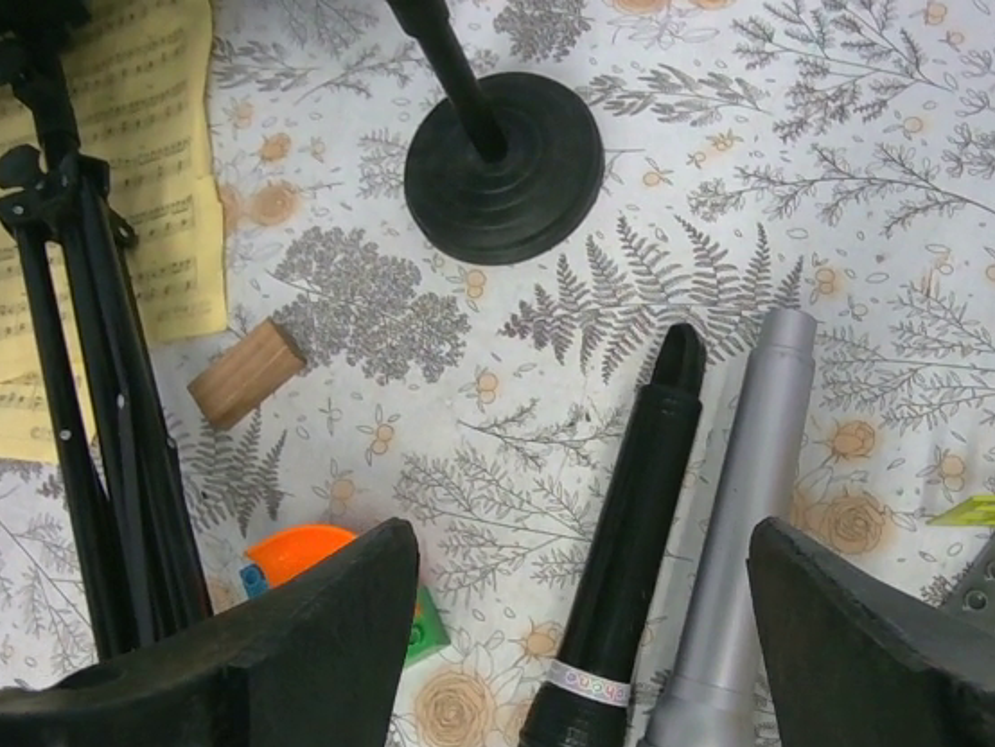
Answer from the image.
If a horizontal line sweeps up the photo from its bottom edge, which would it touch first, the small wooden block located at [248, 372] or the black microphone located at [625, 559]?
The black microphone.
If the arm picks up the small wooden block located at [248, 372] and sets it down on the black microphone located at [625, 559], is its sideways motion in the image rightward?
Yes.
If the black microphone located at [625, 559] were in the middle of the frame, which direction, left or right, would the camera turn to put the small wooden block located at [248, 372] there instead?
Left.
